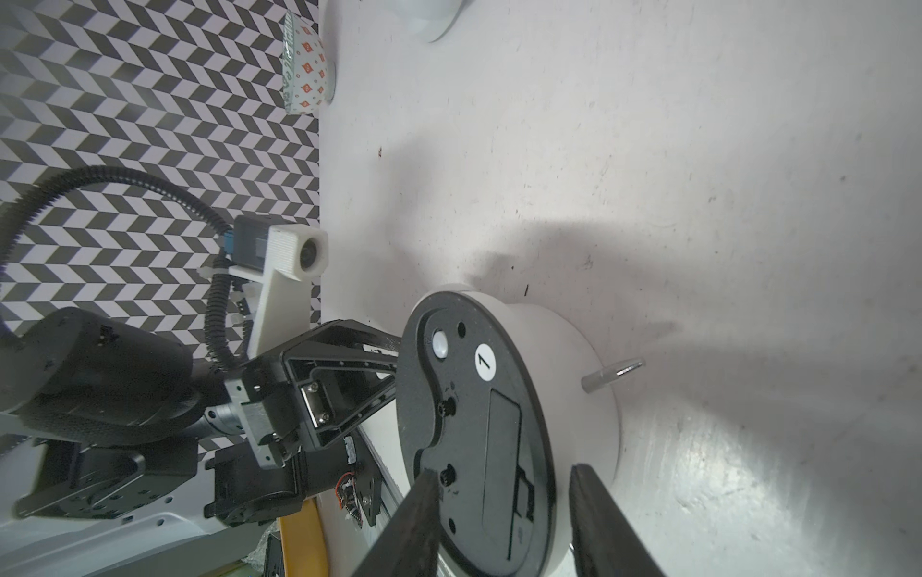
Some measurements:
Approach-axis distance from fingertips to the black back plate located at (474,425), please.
0.7 inches
